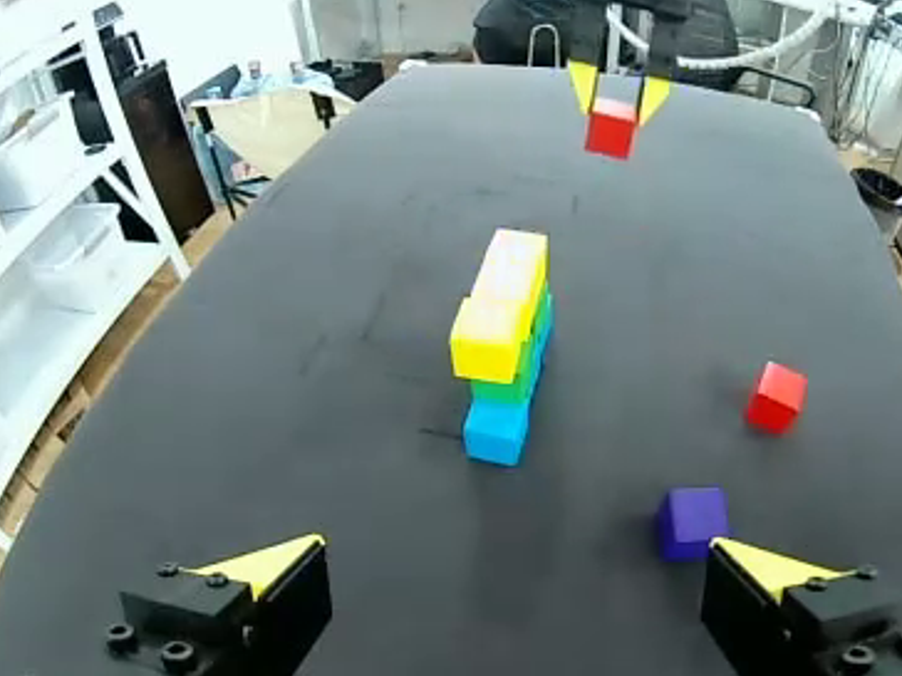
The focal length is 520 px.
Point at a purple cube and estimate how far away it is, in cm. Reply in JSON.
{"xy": [692, 516], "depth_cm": 24.8}
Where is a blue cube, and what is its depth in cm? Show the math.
Position in the image: (499, 424)
Opposite edges: (464, 433), (526, 433)
Size in pixels = 526 - 464 = 62 px
True size ≈ 3.4 cm
Depth = focal length × true size / size in pixels = 520 × 3.4 / 62 = 28.5 cm
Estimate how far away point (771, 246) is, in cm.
44.4
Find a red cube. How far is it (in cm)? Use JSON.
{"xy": [774, 407], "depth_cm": 29.8}
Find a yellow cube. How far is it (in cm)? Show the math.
Position in the image: (486, 338)
Opposite edges: (481, 380), (490, 299)
Size in pixels = √((490 - 481)² + (380 - 299)²) = 81 px
True size ≈ 4.1 cm
Depth = focal length × true size / size in pixels = 520 × 4.1 / 81 = 26.3 cm
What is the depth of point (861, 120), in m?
2.050
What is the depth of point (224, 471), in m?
0.296
